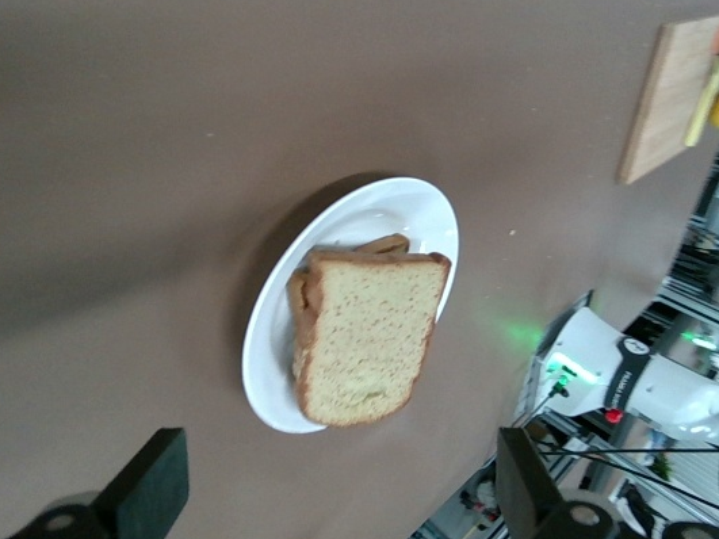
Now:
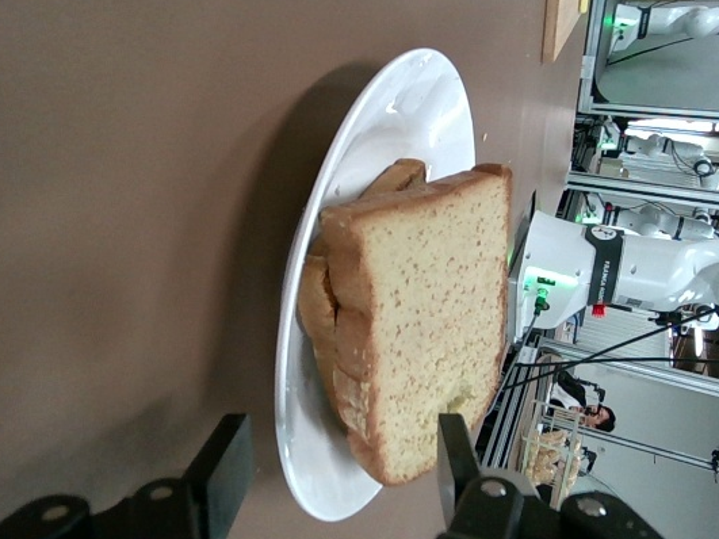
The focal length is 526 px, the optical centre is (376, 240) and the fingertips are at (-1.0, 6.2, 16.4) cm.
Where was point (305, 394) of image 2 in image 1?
[277, 347]
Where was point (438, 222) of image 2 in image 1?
[379, 277]
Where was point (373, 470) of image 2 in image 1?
[299, 405]
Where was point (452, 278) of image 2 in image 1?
[383, 313]
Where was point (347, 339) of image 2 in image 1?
[305, 323]
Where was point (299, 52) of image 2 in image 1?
[332, 163]
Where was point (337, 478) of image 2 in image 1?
[283, 405]
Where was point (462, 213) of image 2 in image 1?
[400, 277]
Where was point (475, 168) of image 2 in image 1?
[430, 253]
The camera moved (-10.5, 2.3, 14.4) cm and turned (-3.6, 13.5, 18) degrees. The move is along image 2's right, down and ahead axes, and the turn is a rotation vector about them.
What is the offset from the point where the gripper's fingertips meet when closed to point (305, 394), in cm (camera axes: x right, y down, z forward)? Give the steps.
Same point in image 1: (277, 347)
Lens distortion: small
With the camera's turn undone = (277, 347) rotated by (3.6, -13.5, -18) degrees = (181, 366)
Shift in x = 181 - 305 = -124 px
Pixels from centre = 181 - 376 = -195 px
Depth = (focal length · move right - pixels from centre · move ahead) / shift = (526 · (-10.5) - (-195) · 14.4) / (-124) = (-5523 - (-2808)) / (-124) = -2715 / (-124) = 21.9 cm
Right of the camera = (x - centre x) · depth / focal length = (305 - 376) · 21.9 / 526 = -3.0 cm
Down from the camera = (y - centre y) · depth / focal length = (394 - 240) · 21.9 / 526 = 6.4 cm
Offset = (right, down, depth) - fingertips = (-3.0, 6.4, 21.9) - (-1.0, 6.2, 16.4) = (-2.0, 0.2, 5.5) cm
Would closing now pinch that exact spot? no
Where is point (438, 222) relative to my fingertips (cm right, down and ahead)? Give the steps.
Same point in image 1: (379, 277)
Lens distortion: small
With the camera's turn undone = (379, 277) rotated by (3.6, -13.5, -18) degrees = (262, 262)
Shift in x = 262 - 438 = -176 px
Pixels from centre = 262 - 376 = -114 px
Depth = (focal length · move right - pixels from centre · move ahead) / shift = (526 · (-10.5) - (-114) · 14.4) / (-176) = (-5523 - (-1641.6)) / (-176) = -3881.4 / (-176) = 22.1 cm
Right of the camera = (x - centre x) · depth / focal length = (438 - 376) · 22.1 / 526 = 2.6 cm
Down from the camera = (y - centre y) · depth / focal length = (222 - 240) · 22.1 / 526 = -0.8 cm
Offset = (right, down, depth) - fingertips = (2.6, -0.8, 22.1) - (-1.0, 6.2, 16.4) = (3.6, -7.0, 5.7) cm
Would closing now pinch that exact spot? no
